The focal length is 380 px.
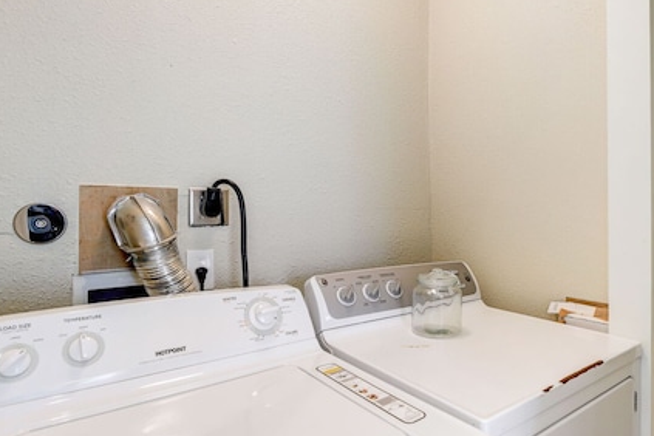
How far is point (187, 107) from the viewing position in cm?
110

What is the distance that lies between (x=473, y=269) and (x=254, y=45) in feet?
3.45

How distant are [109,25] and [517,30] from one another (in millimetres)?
1178

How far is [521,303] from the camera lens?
3.92ft

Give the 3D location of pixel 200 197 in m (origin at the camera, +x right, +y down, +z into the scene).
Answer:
(-0.33, -0.06, 1.11)

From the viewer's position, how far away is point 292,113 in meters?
1.24

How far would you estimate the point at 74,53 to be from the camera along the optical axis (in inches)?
38.8

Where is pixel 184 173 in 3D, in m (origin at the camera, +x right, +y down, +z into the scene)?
(-0.37, -0.12, 1.10)

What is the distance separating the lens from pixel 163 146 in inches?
42.2

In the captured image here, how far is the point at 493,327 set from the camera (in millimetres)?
1011

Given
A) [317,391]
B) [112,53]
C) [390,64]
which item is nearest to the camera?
[317,391]

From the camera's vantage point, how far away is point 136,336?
81 cm

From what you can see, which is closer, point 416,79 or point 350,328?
point 350,328

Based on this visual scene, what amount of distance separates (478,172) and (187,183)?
0.95m

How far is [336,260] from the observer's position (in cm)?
131

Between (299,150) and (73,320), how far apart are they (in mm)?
726

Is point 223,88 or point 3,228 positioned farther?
point 223,88

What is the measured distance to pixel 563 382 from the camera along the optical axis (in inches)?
26.1

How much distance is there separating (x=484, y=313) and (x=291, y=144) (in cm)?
81

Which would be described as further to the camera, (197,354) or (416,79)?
(416,79)

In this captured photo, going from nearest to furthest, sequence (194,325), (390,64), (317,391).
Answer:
(317,391) < (194,325) < (390,64)

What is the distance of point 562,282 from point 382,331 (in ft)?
1.88

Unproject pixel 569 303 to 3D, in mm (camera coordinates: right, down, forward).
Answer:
(718, 251, 1046)
